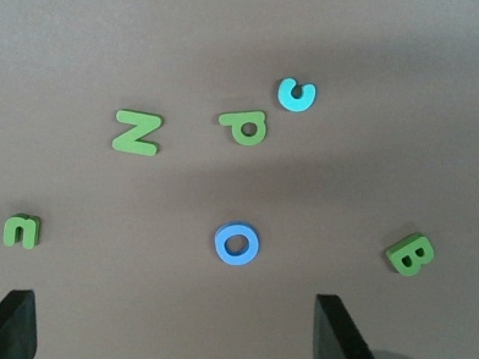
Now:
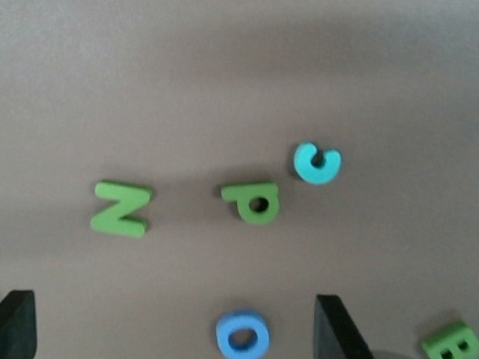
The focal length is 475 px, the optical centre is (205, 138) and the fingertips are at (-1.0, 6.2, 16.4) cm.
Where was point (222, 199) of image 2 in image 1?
[220, 124]
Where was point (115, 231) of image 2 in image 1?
[132, 151]
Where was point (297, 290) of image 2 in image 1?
[281, 202]
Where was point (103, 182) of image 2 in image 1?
[123, 110]
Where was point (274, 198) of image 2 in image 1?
[261, 123]
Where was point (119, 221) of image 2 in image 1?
[135, 142]
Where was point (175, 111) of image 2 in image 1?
[182, 52]
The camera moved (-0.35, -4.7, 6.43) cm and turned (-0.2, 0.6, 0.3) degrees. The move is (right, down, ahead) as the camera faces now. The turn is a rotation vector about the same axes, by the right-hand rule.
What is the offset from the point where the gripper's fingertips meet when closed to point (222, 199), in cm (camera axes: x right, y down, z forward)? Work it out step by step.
Same point in image 1: (220, 124)
Lens distortion: small
Without the rotation = (220, 124) rotated by (0.2, -0.6, -0.3) degrees = (215, 122)
Disparity in y = 122 - 199 = -77 px
Pixels from centre = 122 - 138 = -16 px
Depth = (focal length × move down - pixels from centre × move ahead) / disparity = (475 × (-4.7) - (-16) × 6.43) / (-77) = (-2232.5 - (-102.88)) / (-77) = -2129.62 / (-77) = 27.7 cm
Right of the camera = (x - centre x) × depth / focal length = (222 - 205) × 27.7 / 475 = 1.0 cm
Down from the camera = (y - centre y) × depth / focal length = (199 - 138) × 27.7 / 475 = 3.6 cm
From the fingertips = (right, down, depth) - fingertips = (1.0, 3.6, 27.7) - (-1.0, 6.2, 16.4) = (2.0, -2.6, 11.3) cm
Between the fingers? no
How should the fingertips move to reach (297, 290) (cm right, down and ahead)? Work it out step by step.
Same point in image 1: (281, 202)
Lens distortion: small
Without the rotation = (281, 202) rotated by (0.2, -0.6, -0.3) degrees = (276, 200)
Disparity in y = 200 - 290 = -90 px
Pixels from centre = 200 - 138 = 62 px
Depth = (focal length × move down - pixels from centre × move ahead) / disparity = (475 × (-4.7) - 62 × 6.43) / (-90) = (-2232.5 - 398.66) / (-90) = -2631.16 / (-90) = 29.2 cm
Right of the camera = (x - centre x) × depth / focal length = (297 - 205) × 29.2 / 475 = 5.7 cm
Down from the camera = (y - centre y) × depth / focal length = (290 - 138) × 29.2 / 475 = 9.3 cm
From the fingertips = (right, down, depth) - fingertips = (5.7, 9.3, 29.2) - (-1.0, 6.2, 16.4) = (6.7, 3.1, 12.8) cm
Between the fingers? no
